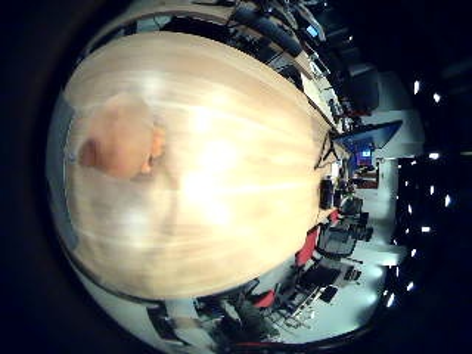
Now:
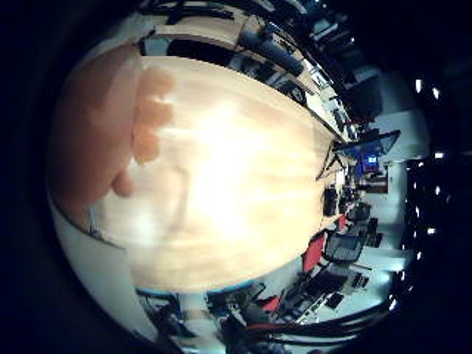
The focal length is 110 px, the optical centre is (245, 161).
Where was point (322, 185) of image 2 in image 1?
[319, 175]
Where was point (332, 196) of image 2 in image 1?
[328, 188]
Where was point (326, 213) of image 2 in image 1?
[322, 206]
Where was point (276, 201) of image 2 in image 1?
[272, 192]
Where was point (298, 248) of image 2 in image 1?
[295, 245]
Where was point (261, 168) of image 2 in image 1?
[254, 153]
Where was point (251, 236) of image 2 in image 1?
[242, 235]
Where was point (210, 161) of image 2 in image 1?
[188, 141]
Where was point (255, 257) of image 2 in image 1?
[249, 258]
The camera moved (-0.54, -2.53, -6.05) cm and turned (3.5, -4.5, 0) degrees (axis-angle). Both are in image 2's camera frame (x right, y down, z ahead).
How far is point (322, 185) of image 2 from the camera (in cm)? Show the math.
Match in image 1: (319, 175)
Lens distortion: too large to triangulate
Estimated depth: about 58.6 cm
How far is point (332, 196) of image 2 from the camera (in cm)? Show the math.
Match in image 1: (328, 188)
Lens distortion: too large to triangulate
Estimated depth: about 54.6 cm
